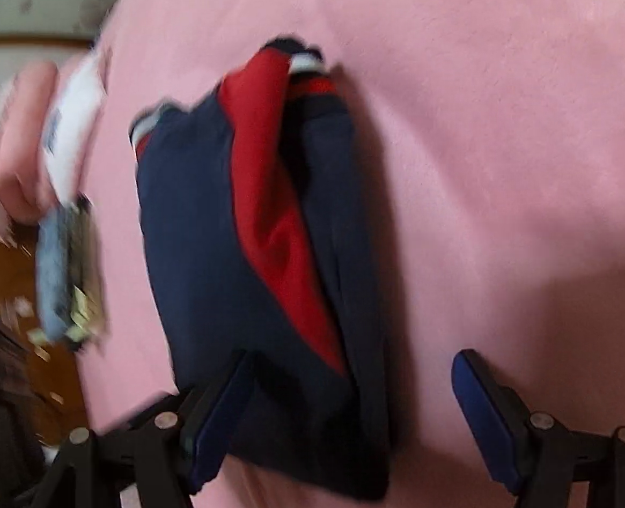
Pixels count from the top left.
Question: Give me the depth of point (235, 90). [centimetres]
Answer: 11.9cm

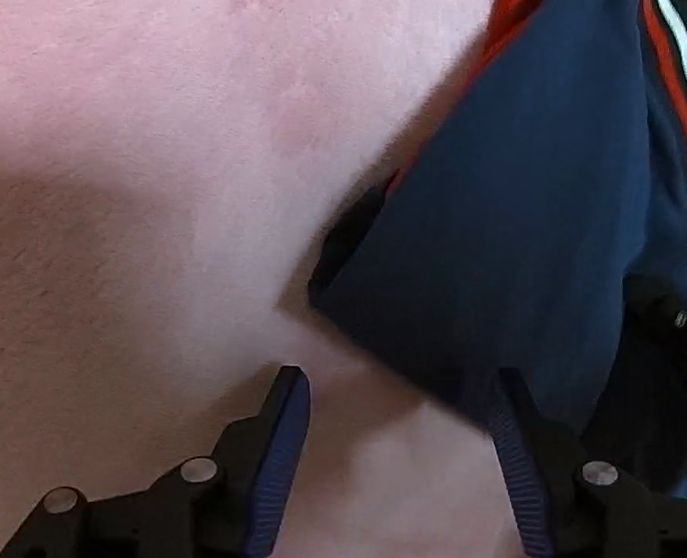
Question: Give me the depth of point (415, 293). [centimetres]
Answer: 13.8cm

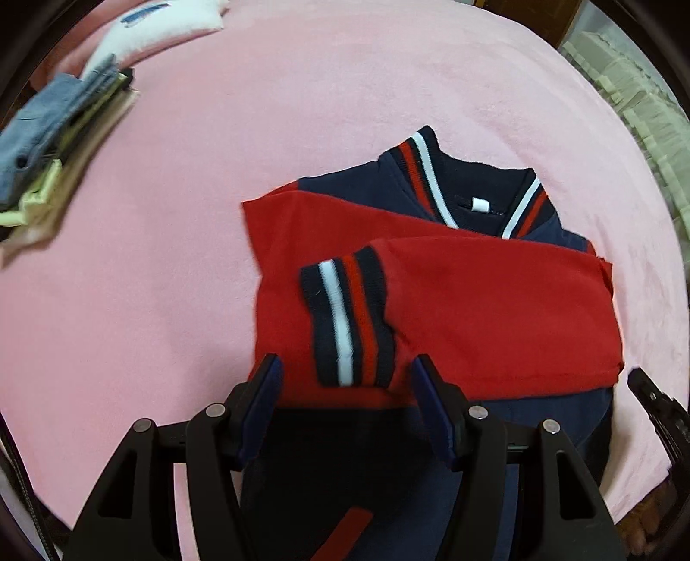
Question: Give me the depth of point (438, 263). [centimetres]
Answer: 12.8cm

